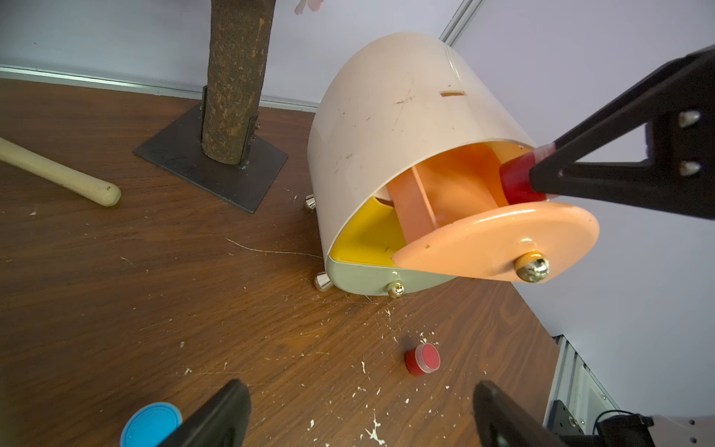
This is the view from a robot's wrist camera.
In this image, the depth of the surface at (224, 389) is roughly 3.5 inches.
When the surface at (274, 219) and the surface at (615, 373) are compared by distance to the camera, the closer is the surface at (274, 219).
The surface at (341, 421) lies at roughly 10.5 inches from the camera.
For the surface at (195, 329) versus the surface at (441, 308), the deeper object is the surface at (441, 308).
